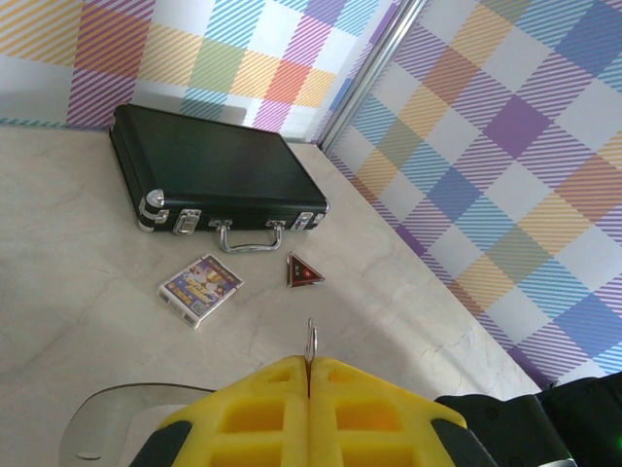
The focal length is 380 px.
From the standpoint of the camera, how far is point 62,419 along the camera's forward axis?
30.2cm

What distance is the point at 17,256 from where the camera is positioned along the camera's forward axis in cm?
37.6

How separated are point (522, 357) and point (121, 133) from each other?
830 mm

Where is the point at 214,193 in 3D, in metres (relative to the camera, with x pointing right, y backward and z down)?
(-0.119, -0.497, -0.054)

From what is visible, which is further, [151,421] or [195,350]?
[195,350]

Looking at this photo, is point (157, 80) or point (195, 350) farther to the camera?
point (157, 80)

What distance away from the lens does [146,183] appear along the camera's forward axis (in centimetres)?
45.6

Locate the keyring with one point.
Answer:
[311,341]

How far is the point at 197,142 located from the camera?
56.1cm

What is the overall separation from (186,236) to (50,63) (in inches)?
11.40

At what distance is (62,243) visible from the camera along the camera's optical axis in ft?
1.352

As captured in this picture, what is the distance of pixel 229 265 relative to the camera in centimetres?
51.4

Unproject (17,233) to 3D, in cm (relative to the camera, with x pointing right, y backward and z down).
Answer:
(-30.1, -39.4, -0.2)

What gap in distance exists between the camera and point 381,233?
2.616ft

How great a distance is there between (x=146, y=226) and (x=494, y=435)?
0.415 m

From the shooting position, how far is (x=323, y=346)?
494 mm

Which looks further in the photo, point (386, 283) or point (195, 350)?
point (386, 283)

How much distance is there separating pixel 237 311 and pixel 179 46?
0.422 meters
